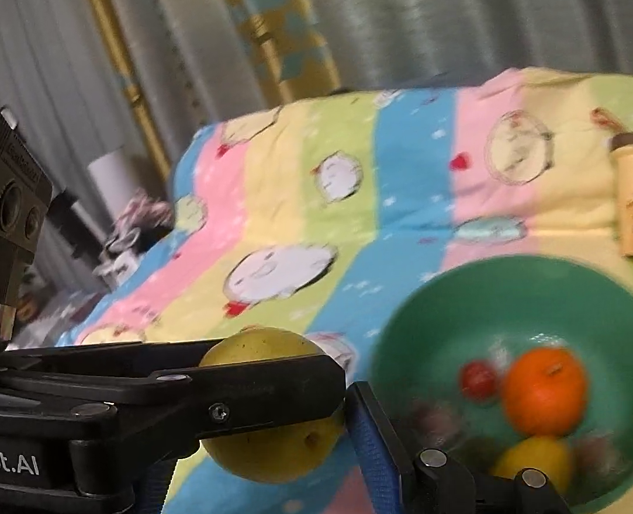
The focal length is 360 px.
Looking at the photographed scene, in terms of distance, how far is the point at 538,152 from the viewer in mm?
389

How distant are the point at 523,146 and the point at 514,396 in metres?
0.33

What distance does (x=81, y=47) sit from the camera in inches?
40.87

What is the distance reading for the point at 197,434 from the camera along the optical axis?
7.2 centimetres

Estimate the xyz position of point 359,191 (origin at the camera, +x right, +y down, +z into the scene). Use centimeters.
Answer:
(6.7, -10.1, 54.6)

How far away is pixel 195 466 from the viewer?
25.4 cm

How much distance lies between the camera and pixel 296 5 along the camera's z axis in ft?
2.68

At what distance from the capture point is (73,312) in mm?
1010

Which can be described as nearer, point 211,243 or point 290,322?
point 290,322

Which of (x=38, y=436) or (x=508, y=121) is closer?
(x=38, y=436)

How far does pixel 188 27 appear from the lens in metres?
0.90

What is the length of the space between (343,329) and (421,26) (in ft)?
2.55

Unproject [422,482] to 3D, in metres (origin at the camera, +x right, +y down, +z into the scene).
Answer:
(0.026, 0.051, 0.069)

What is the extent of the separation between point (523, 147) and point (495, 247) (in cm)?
13.8

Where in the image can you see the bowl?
[621,293]

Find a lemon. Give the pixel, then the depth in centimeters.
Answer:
[532, 460], 15.1 centimeters

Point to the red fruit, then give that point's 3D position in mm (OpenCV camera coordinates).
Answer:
(477, 377), at (120, 84, 235)

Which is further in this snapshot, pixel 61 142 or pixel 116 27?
pixel 61 142

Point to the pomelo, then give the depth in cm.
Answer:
(270,457), 9.6 cm

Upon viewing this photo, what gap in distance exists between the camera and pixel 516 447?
0.558 feet

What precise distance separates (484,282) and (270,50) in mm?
868
